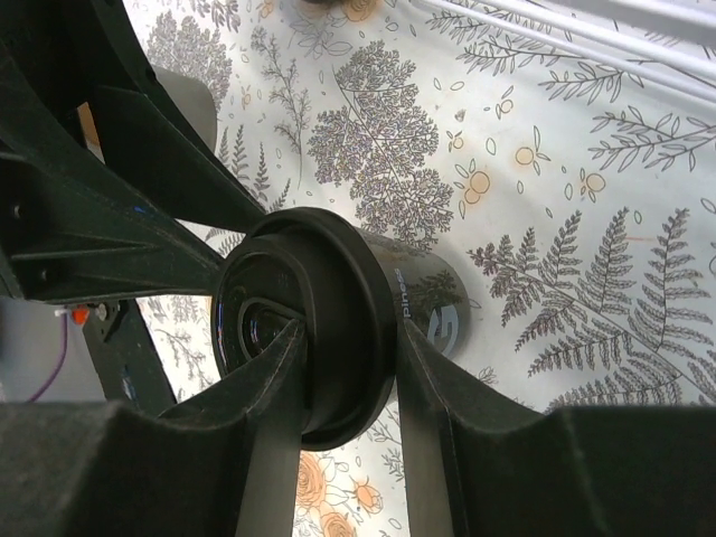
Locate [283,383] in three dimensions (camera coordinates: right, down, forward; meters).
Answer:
(-0.015, 0.022, 0.090)

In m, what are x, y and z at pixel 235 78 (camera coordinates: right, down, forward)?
(-0.096, -0.152, 0.341)

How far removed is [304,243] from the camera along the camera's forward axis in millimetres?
148

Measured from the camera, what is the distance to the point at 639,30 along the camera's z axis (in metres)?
0.18

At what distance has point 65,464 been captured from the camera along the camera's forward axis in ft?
0.10

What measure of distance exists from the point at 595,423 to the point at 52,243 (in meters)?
0.19

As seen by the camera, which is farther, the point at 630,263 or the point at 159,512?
the point at 630,263

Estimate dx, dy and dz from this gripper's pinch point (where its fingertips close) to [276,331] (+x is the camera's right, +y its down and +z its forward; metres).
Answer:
(-0.028, 0.002, 0.009)

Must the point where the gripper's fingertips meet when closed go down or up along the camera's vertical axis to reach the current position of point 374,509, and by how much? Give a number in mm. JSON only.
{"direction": "down", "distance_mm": 122}

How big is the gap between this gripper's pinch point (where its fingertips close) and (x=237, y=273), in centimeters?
5.0

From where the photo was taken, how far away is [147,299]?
433 millimetres

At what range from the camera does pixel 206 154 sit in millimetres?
195

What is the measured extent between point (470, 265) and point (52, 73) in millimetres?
195

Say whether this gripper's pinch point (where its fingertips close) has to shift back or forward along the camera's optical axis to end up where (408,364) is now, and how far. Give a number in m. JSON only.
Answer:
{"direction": "back", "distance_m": 0.049}

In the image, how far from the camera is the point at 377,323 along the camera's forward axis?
0.445 feet

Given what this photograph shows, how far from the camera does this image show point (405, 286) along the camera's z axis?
6.43 inches

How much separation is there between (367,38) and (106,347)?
0.44 m

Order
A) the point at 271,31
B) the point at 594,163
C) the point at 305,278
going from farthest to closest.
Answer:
the point at 271,31 → the point at 594,163 → the point at 305,278

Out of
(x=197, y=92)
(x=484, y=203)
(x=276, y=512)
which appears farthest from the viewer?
(x=197, y=92)

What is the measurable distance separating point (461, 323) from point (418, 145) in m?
0.10

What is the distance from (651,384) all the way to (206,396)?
174 millimetres

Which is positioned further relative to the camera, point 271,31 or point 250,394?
point 271,31

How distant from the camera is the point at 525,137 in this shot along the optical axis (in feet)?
0.67

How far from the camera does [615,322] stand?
18.2 cm

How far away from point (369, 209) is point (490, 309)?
0.303ft

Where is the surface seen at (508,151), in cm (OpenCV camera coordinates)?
(7.2, -5.8, 21.0)

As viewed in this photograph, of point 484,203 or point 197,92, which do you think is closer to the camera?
point 484,203
